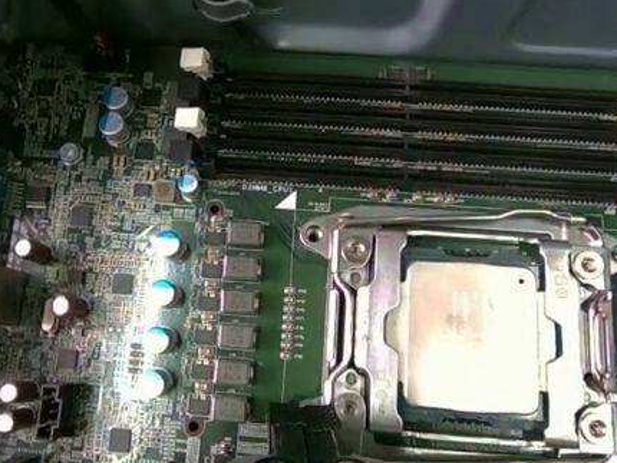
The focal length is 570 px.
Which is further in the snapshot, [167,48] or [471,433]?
[167,48]

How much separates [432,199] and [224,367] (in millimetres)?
82

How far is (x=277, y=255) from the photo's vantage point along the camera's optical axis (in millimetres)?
178

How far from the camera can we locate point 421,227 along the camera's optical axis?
178 millimetres

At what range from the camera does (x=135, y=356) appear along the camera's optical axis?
0.17 m

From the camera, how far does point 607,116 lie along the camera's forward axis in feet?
0.61

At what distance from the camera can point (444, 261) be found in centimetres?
17.5

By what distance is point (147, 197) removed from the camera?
18.0cm

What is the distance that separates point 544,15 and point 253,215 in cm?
10.6

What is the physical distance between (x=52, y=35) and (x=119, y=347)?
0.354ft

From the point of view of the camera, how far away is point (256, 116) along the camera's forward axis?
18.4cm

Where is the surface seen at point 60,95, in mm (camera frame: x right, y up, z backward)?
(-85, 47, -187)

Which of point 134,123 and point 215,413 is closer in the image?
point 215,413

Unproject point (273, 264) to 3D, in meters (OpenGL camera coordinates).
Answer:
(-0.011, -0.010, -0.178)

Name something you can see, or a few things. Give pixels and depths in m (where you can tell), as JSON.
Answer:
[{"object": "thin wire locking lever", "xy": [457, 215]}, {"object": "cpu cover", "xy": [376, 323], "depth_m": 0.169}]

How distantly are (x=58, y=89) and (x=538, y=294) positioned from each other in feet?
0.55

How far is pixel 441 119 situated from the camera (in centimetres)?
18.7
